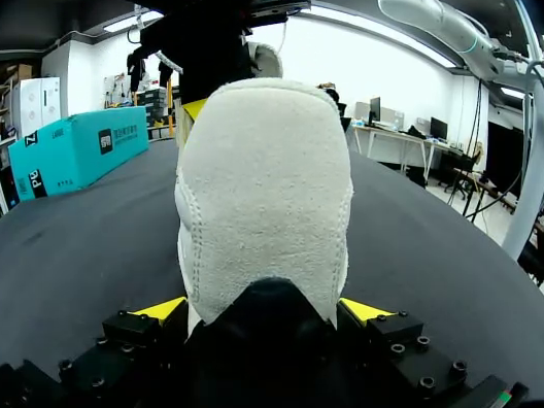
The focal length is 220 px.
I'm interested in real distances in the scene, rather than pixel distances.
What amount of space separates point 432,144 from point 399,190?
3.78 meters

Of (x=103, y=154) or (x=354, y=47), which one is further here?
(x=354, y=47)

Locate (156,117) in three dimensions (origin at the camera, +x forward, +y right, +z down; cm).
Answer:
(238.8, -148.5, -115.0)

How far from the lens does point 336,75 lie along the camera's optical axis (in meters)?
2.85

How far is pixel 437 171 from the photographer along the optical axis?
352.2 cm

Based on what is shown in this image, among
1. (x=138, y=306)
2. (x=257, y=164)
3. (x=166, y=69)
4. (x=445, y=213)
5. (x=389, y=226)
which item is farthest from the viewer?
(x=166, y=69)

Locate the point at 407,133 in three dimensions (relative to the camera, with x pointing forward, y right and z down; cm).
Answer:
(307.8, 232.2, -125.0)

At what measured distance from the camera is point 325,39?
2.58 m

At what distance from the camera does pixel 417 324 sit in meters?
0.06

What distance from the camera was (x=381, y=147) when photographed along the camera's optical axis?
11.219ft

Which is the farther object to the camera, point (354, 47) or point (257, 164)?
point (354, 47)

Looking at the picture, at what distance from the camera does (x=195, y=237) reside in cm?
7.4

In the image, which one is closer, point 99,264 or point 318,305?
point 318,305

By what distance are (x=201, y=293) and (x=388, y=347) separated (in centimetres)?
7.3

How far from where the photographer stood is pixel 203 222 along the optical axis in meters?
0.07

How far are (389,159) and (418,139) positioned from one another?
2.504 feet

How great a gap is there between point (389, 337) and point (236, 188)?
7.7 centimetres

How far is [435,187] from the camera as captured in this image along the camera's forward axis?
3.06 metres

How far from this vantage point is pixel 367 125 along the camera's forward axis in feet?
9.43

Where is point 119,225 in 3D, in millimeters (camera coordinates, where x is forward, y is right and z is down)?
(205, -176, 21)

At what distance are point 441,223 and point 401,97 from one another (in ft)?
13.29

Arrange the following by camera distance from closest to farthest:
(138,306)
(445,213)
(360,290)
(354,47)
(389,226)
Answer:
(138,306)
(360,290)
(389,226)
(445,213)
(354,47)

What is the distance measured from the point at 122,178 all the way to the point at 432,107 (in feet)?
16.17
